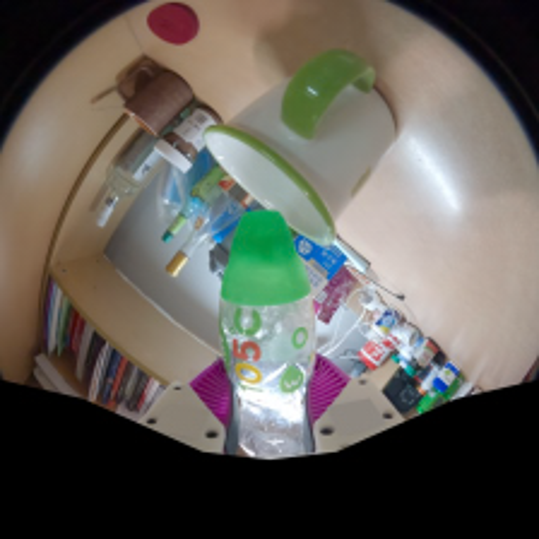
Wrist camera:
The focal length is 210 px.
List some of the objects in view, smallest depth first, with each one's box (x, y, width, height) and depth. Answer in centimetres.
- clear glass bottle: [96, 130, 68, 96]; 31.6 cm
- book: [116, 363, 21, 41]; 36.4 cm
- book: [128, 371, 21, 40]; 37.1 cm
- book: [137, 378, 22, 33]; 37.7 cm

